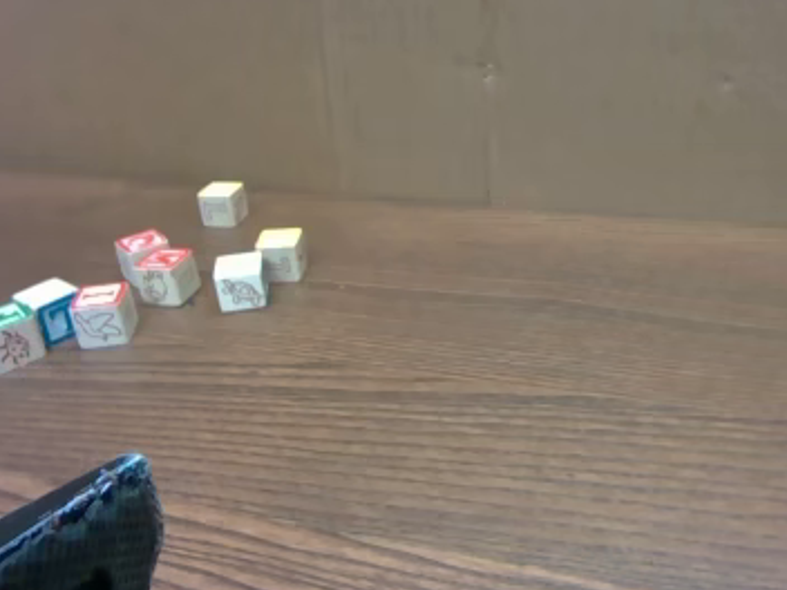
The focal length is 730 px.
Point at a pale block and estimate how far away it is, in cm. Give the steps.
Pixel: (103, 309)
Edge pixels: (100, 287), (108, 344)
Apparent size = √((108 - 100)² + (344 - 287)²) = 58 px
Real size ≈ 3.7 cm
Depth = focal length × real size / apparent size = 730 × 3.7 / 58 = 46.6 cm
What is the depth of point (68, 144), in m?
0.77
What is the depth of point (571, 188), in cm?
62.9
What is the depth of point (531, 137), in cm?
61.9
